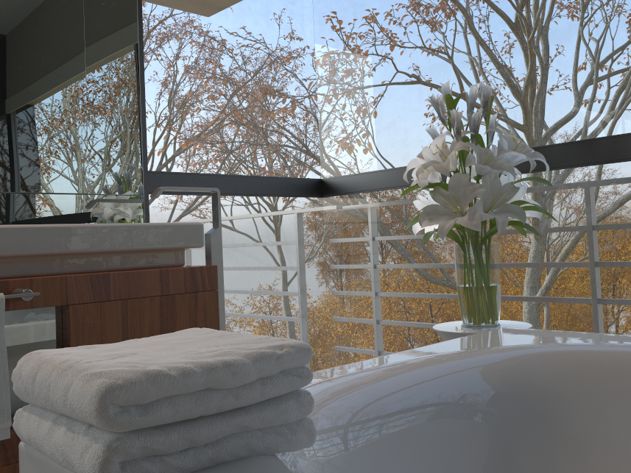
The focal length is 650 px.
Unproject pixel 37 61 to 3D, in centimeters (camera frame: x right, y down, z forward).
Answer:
(-97, -61, 225)

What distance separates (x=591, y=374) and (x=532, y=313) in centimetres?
1378

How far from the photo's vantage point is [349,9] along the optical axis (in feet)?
18.8

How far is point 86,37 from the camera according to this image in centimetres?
239

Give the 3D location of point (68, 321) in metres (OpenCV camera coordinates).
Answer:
(-0.70, 0.24, 1.85)

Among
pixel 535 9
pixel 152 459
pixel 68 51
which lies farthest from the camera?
pixel 535 9

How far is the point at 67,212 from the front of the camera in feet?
7.62

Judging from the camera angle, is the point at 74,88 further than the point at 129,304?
Yes

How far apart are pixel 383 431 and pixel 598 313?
5059 millimetres

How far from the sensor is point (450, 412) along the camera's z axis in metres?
1.33

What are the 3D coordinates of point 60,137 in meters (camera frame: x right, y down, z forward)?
(-0.90, -0.35, 2.30)

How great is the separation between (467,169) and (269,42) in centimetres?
406

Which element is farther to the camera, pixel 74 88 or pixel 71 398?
pixel 74 88

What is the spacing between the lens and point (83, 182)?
235 centimetres

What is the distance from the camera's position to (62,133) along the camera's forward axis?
7.55 ft

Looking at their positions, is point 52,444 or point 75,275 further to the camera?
point 75,275

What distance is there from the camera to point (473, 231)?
2.08m

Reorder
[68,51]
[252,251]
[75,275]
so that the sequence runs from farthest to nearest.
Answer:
[252,251], [68,51], [75,275]

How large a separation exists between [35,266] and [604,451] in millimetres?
1542

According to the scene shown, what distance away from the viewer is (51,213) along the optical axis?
7.50 feet

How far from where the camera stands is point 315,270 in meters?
5.82

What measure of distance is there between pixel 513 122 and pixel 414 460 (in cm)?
1292

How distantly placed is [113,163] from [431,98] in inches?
47.2
